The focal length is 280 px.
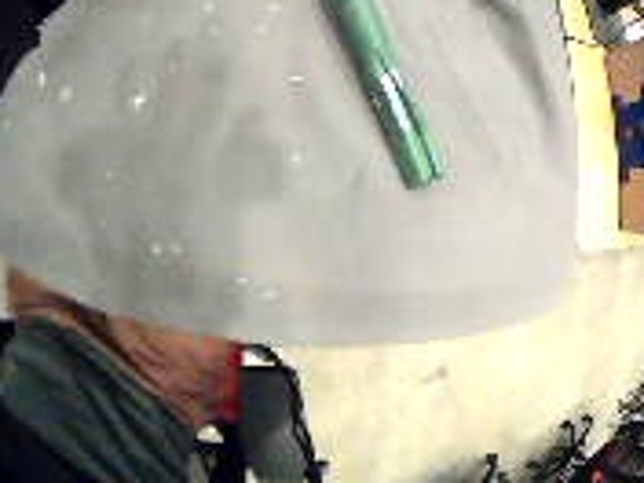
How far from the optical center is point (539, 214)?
235 mm

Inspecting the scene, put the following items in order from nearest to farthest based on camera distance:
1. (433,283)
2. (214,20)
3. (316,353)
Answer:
(214,20)
(433,283)
(316,353)

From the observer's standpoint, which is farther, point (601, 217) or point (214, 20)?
point (601, 217)

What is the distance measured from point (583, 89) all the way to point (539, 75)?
0.644 ft

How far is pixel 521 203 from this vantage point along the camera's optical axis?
0.229 m

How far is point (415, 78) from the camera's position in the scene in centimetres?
19.6

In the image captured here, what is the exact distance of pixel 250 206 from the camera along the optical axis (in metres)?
0.191

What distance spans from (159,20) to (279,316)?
230 millimetres

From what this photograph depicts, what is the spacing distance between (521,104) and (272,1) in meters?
0.249

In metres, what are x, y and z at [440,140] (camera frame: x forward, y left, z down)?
(0.207, -0.097, -0.080)

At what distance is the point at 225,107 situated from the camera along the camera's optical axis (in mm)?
177

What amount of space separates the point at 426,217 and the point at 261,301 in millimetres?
139

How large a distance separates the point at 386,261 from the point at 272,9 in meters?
0.215

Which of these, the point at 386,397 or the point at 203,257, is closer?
the point at 203,257

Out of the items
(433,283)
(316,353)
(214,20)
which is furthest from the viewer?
(316,353)

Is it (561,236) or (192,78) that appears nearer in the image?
(192,78)

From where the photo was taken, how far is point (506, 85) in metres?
0.202

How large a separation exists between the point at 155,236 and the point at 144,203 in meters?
0.022

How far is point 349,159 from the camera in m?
0.200

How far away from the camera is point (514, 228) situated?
234 mm

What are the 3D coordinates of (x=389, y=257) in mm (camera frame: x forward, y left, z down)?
(215, -50, 14)

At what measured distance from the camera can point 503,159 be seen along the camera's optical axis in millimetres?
217

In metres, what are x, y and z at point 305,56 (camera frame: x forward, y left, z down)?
(0.182, 0.017, -0.135)
